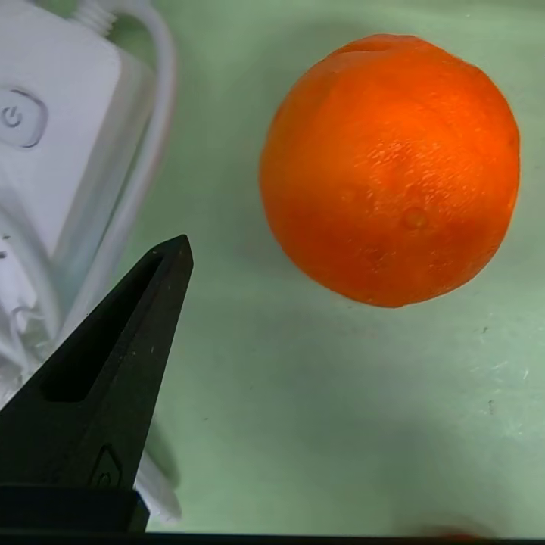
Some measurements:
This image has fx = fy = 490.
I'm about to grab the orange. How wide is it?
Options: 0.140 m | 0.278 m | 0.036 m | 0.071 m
0.071 m
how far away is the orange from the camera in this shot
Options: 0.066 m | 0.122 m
0.122 m
